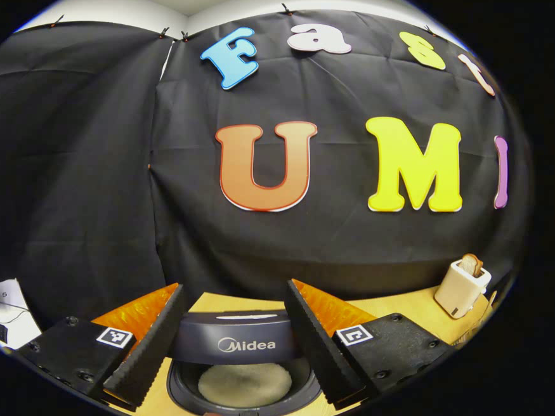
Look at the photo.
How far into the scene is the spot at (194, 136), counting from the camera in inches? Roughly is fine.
Maybe 24 inches.

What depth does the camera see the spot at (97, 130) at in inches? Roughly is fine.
16 inches, roughly.

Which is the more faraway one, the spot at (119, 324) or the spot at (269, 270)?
I'd go with the spot at (269, 270).

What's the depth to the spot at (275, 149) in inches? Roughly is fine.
I'd estimate 23 inches.

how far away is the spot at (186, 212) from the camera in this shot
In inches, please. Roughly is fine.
Approximately 24 inches.

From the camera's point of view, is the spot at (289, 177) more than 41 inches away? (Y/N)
N

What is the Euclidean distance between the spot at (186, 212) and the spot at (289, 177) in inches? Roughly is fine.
About 14 inches, straight-line.

